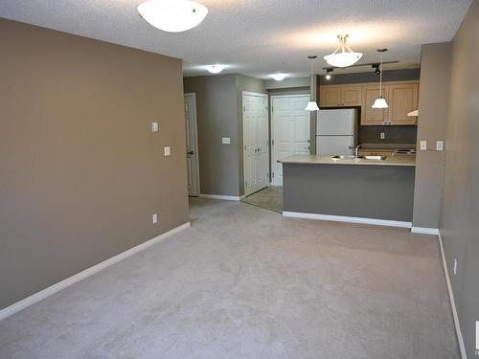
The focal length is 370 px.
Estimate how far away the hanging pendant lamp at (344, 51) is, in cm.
324.1
